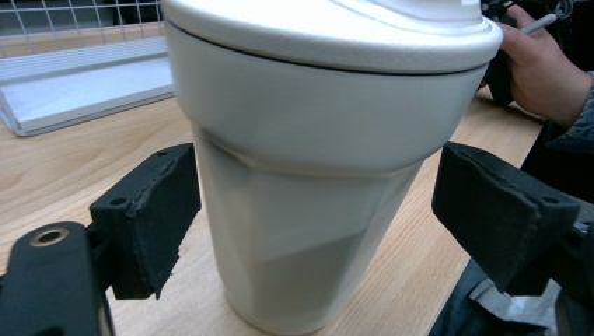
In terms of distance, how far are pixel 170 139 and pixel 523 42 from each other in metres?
0.36

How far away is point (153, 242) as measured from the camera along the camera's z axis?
0.07 m

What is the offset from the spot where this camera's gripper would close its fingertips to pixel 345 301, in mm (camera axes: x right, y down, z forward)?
(19, 70, 40)

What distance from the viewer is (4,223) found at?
0.589 ft

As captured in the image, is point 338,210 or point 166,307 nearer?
point 338,210

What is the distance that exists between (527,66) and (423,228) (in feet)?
0.81

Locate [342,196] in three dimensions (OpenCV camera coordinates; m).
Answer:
(0.011, 0.007, 0.075)

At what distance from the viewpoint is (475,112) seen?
383 millimetres

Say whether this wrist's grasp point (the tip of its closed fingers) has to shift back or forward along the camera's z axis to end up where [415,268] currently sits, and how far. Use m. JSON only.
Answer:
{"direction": "forward", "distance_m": 0.079}

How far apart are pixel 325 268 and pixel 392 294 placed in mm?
97

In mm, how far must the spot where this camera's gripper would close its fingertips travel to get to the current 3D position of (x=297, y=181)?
37

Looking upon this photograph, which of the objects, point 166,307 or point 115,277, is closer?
point 115,277

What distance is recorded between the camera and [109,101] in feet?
0.91

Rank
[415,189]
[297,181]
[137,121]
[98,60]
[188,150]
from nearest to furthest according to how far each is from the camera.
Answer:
[297,181]
[188,150]
[415,189]
[137,121]
[98,60]

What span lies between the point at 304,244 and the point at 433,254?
0.473ft

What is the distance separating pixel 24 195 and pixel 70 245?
0.19 m

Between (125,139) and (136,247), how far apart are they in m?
0.22

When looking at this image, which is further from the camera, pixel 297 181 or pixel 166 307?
pixel 166 307

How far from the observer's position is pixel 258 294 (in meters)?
0.11

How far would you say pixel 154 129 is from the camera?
274 mm

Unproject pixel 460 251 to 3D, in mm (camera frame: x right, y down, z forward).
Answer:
(108, 55, 200)

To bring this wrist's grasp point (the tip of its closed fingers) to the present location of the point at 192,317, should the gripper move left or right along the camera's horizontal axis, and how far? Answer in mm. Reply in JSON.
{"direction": "left", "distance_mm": 56}

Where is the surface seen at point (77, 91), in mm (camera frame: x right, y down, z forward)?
(-205, -72, 281)

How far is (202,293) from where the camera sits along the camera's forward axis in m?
0.16

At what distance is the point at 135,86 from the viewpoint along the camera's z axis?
302 mm

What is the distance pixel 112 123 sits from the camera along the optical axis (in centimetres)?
27.4

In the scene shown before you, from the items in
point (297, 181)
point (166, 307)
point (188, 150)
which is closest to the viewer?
point (297, 181)
